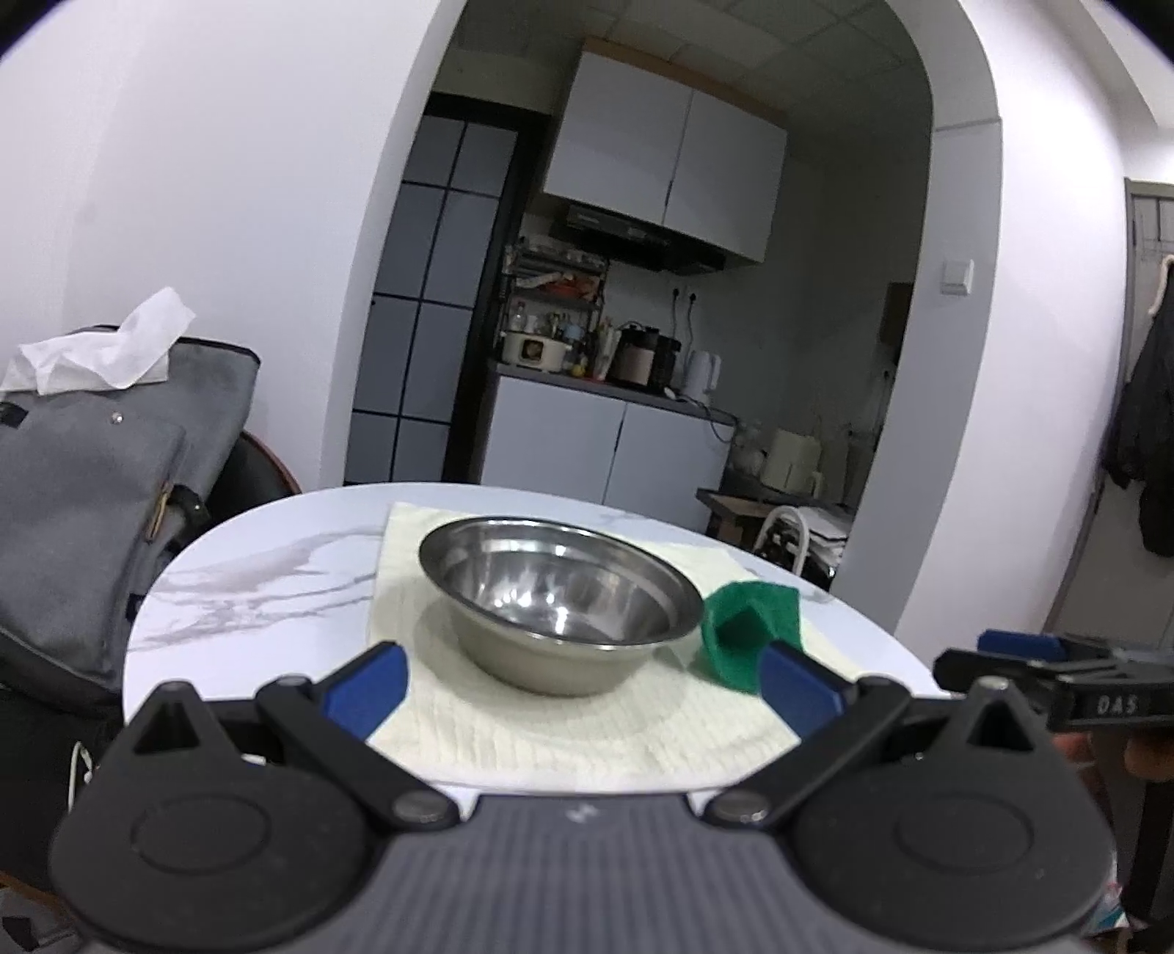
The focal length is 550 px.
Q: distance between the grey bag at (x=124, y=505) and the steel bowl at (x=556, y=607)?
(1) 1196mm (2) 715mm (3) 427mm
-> (3)
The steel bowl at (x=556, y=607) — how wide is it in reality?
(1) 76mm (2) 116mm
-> (2)
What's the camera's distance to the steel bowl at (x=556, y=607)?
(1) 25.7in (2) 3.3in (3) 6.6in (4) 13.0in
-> (4)
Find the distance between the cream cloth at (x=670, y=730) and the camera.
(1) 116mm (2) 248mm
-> (2)
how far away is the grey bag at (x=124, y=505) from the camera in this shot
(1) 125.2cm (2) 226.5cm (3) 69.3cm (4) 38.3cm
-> (4)
